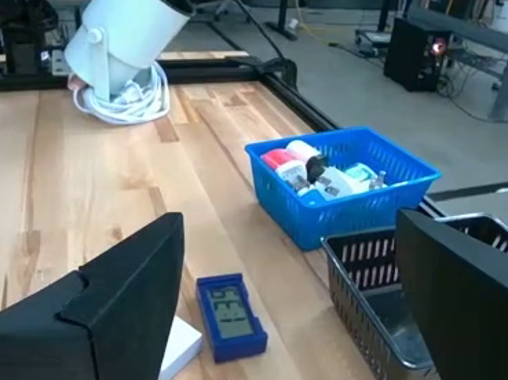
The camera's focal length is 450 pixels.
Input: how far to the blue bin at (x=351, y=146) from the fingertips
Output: 39.0 cm
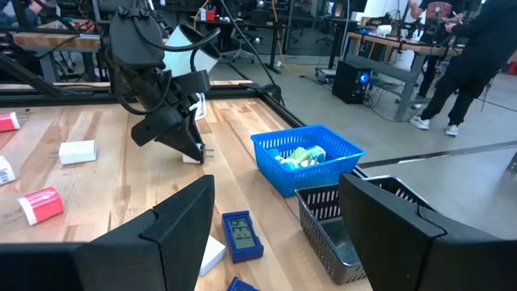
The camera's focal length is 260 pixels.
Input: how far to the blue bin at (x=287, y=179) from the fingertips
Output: 25.9 cm
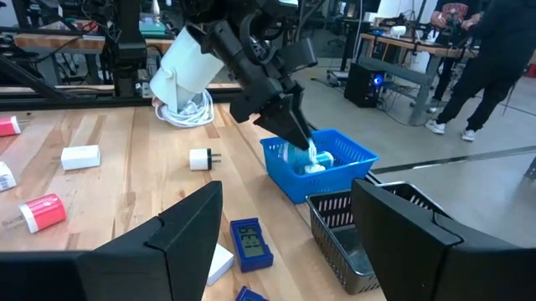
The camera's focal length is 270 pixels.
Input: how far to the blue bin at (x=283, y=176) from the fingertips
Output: 28.3 cm
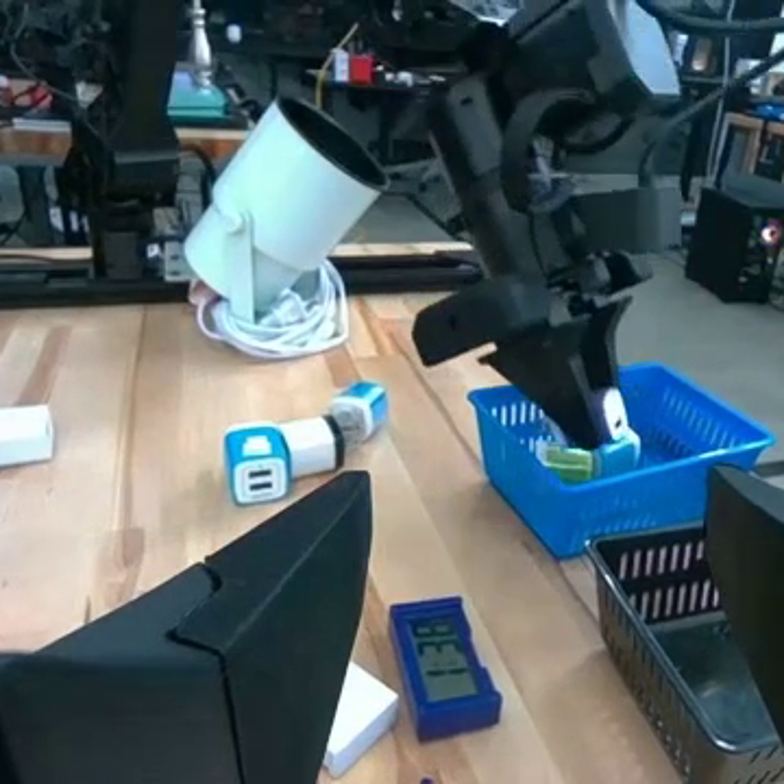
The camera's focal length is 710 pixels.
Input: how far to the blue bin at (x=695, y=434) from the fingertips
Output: 37.5 cm
